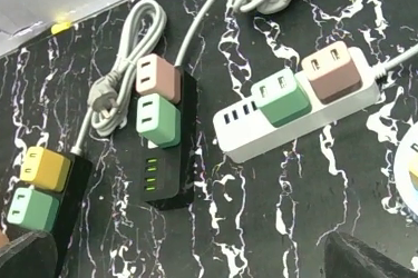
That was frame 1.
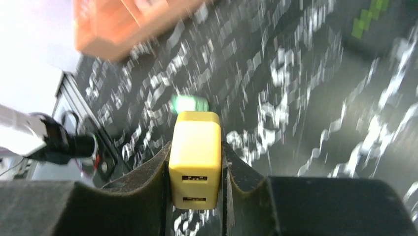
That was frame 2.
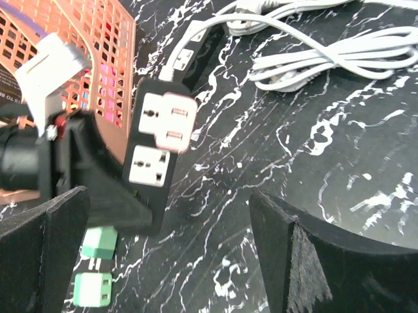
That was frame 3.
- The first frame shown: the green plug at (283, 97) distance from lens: 0.418 m.
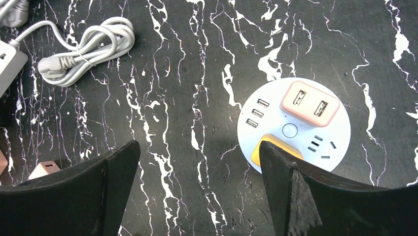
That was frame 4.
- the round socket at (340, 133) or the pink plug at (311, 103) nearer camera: The pink plug.
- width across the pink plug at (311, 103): 0.027 m.
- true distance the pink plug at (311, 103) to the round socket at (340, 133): 0.061 m.
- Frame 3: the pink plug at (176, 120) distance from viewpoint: 0.222 m.
